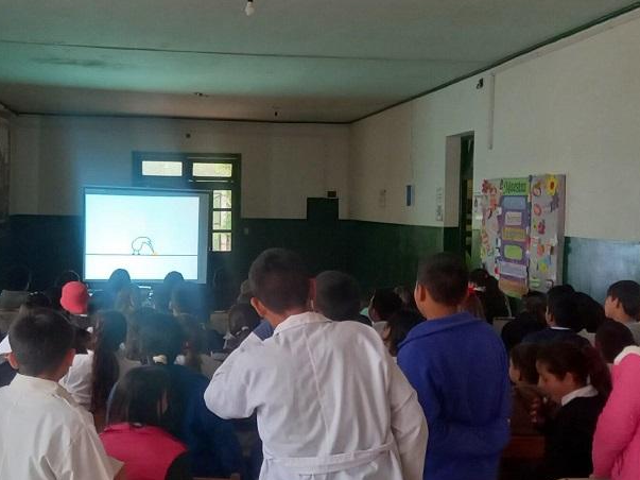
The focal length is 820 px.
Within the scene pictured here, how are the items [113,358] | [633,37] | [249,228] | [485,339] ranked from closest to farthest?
[485,339], [113,358], [633,37], [249,228]

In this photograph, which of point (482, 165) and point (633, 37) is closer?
point (633, 37)

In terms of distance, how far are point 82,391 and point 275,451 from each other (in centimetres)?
139

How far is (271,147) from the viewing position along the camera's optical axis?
1089cm

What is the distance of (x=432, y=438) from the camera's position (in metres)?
2.09

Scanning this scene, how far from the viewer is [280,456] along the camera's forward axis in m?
1.79

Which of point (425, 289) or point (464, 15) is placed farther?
point (464, 15)

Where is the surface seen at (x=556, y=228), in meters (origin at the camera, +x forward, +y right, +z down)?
(5.48, 1.56, -0.07)

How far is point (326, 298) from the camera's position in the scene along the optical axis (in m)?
2.67

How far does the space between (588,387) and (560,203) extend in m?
2.99

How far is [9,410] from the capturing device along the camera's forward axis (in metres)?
1.78

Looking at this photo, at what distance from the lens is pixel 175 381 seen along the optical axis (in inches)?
88.7

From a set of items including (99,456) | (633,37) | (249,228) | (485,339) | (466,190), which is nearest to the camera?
(99,456)

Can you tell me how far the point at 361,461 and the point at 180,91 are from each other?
6.97 m

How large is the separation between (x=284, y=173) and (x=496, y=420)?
29.2 feet

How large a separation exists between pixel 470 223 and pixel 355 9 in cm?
316

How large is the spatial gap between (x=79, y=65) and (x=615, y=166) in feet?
14.2

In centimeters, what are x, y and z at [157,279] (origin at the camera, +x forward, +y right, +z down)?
(799, -160, 39)

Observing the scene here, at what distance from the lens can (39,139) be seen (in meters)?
10.3

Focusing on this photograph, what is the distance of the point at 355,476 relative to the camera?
178 centimetres

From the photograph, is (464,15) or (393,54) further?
(393,54)

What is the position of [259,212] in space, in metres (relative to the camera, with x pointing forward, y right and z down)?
(10.87, -0.81, -0.36)

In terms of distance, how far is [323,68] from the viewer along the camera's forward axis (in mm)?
6766
